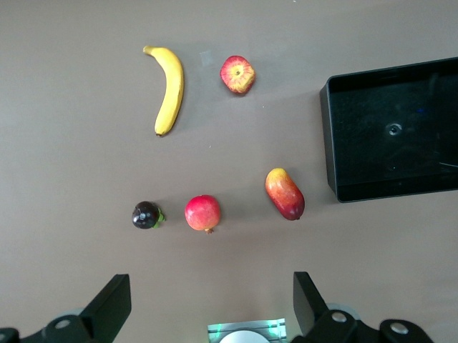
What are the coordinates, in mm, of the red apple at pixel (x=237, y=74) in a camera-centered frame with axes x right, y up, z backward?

(13, 197, -545)

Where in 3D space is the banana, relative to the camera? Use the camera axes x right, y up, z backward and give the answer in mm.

(-132, 239, -577)

